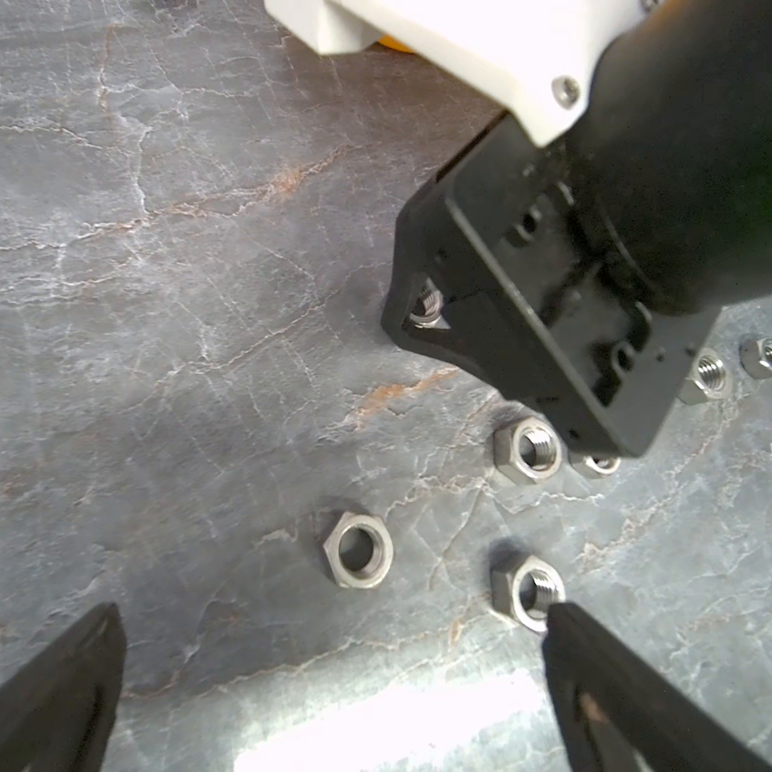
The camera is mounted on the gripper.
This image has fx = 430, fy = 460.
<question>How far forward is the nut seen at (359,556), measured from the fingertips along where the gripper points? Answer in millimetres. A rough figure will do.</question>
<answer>About 55 mm.</answer>
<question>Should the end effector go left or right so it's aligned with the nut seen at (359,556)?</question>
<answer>Right.</answer>
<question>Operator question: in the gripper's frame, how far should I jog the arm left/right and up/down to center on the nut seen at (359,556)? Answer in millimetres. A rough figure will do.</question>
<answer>Right: 11 mm and down: 41 mm.</answer>
